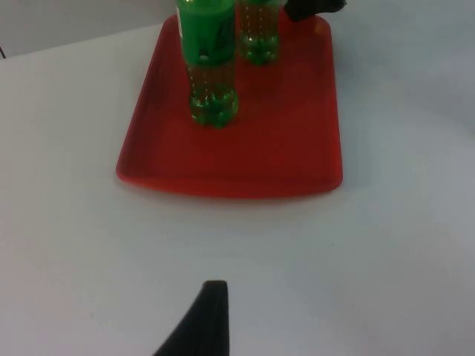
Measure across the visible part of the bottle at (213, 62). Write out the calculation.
Real size ~ 5.3 cm
Opposite edges: (186, 64), (234, 62)
Size in pixels = sqrt((234 - 186)**2 + (64 - 62)**2) = 48 px
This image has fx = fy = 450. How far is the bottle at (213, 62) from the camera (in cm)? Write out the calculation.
Distance = focal length * real size / size in pixels = 450 * 5.3 / 48 = 49.7 cm
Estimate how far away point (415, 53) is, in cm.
67.2
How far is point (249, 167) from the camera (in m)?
0.527
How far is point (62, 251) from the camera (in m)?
0.460
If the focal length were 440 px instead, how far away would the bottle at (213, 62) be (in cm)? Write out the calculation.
Distance = focal length * real size / size in pixels = 440 * 5.3 / 48 = 48.6 cm
